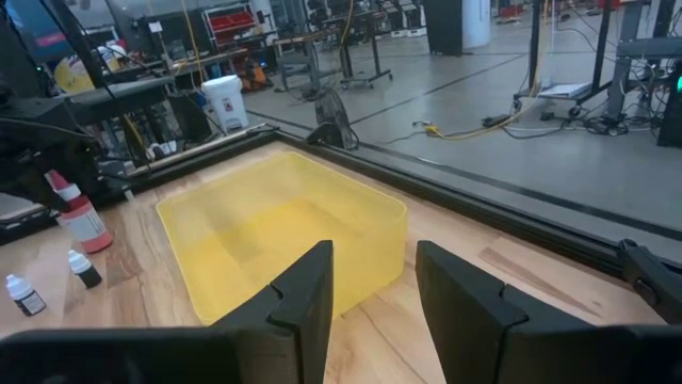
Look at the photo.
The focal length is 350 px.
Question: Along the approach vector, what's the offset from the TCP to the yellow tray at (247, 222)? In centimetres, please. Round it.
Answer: 33

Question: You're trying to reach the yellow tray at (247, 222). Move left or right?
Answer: left

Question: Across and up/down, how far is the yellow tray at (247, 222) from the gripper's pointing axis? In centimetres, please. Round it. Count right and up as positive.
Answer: [-14, -15]

